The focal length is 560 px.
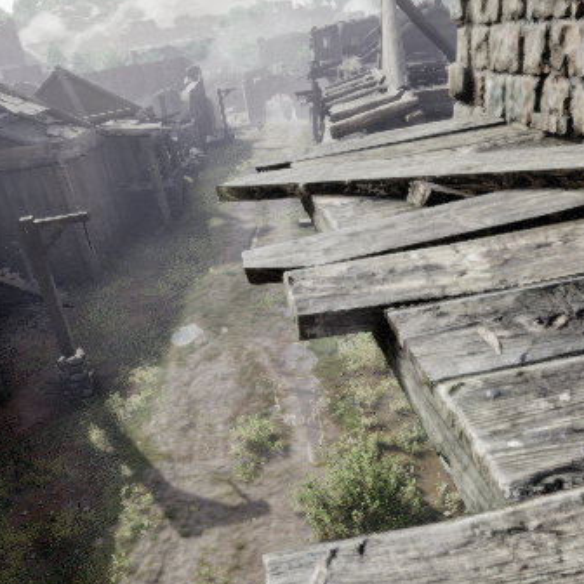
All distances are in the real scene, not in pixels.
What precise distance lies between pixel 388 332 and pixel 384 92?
708 inches

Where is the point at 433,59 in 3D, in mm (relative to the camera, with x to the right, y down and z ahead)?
(7746, -12870, 29979)

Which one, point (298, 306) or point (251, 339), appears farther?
point (251, 339)

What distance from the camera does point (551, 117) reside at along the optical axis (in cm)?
425

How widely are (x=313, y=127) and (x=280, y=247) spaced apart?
40792mm

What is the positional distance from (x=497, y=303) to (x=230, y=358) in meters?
13.0

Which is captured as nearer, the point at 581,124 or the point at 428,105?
the point at 581,124

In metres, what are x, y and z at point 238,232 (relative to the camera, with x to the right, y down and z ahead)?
(-2.41, -2.77, 24.62)

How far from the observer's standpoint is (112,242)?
24.1 meters

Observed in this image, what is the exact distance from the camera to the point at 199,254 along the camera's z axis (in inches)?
895

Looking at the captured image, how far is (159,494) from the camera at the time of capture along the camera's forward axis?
10410mm

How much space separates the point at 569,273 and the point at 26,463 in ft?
40.7

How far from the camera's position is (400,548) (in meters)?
1.27

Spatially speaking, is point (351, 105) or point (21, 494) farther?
point (351, 105)

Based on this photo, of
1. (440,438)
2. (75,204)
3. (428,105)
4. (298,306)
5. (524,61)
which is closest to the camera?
(440,438)

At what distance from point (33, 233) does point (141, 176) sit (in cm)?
1833

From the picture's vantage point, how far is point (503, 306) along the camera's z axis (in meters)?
2.13

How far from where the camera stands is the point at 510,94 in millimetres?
4887

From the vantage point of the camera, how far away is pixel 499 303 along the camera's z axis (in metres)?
2.16

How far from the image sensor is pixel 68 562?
371 inches

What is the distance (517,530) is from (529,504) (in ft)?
0.26

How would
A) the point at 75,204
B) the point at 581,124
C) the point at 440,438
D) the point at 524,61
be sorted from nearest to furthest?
the point at 440,438 < the point at 581,124 < the point at 524,61 < the point at 75,204

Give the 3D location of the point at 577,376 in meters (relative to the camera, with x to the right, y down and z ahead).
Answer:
(0.84, 0.24, 1.71)
